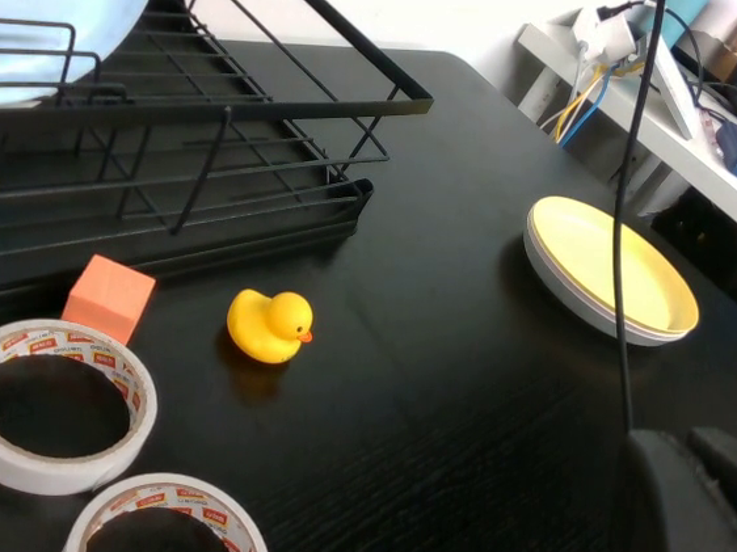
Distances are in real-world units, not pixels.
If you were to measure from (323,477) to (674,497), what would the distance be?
1.269 ft

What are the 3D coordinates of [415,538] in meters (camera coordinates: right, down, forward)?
(0.027, 0.152, 0.458)

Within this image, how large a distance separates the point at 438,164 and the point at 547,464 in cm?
40.1

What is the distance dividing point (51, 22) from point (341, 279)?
266 mm

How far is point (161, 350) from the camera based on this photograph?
477mm

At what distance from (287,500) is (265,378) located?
0.089 m

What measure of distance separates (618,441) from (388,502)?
0.804 feet

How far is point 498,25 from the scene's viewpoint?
4.092 feet

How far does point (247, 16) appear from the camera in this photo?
2.849 ft

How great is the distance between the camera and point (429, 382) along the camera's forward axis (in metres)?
0.574

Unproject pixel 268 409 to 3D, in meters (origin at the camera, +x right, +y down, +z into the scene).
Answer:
(-0.061, 0.082, 0.482)

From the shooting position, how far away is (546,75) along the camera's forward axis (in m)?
1.411

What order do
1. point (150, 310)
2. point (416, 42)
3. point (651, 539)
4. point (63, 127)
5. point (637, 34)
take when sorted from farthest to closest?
point (637, 34) → point (416, 42) → point (150, 310) → point (63, 127) → point (651, 539)

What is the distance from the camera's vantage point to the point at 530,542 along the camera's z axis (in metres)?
0.499

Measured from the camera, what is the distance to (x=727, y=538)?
81 millimetres

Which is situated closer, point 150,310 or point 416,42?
point 150,310

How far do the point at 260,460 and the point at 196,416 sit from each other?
45mm

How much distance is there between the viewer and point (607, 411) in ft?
2.148

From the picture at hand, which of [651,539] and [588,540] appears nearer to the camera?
[651,539]

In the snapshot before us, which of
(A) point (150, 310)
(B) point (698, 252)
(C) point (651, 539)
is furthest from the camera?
(B) point (698, 252)

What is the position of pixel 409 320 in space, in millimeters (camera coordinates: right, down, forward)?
(32, 35, 621)

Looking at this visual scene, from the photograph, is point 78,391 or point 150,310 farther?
point 150,310

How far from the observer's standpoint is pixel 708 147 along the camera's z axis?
52.02 inches
